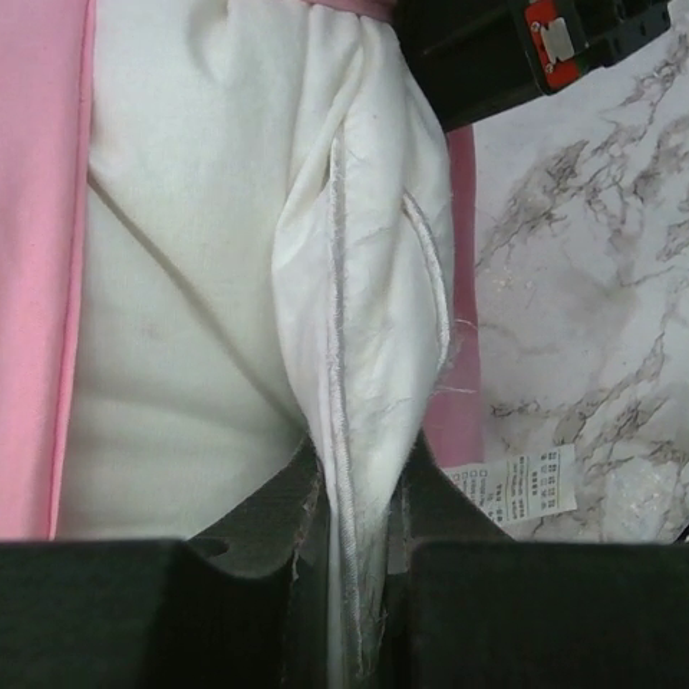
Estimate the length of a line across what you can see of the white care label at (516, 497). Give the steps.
Physical span ≈ 3.8 cm
Edges: (508, 457), (521, 522)
Span in pixels = √((521 − 508)² + (522 − 457)²) = 66 px
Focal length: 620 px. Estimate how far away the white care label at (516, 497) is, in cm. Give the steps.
Distance from the camera = focal length × physical span ÷ span in pixels = 620 × 3.8 ÷ 66 = 35.7 cm
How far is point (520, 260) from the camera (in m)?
0.409
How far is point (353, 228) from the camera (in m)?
0.118
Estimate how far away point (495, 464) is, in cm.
37.1
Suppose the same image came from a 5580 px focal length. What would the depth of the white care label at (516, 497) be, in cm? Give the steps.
Distance from the camera = focal length × physical span ÷ span in pixels = 5580 × 3.8 ÷ 66 = 321.3 cm
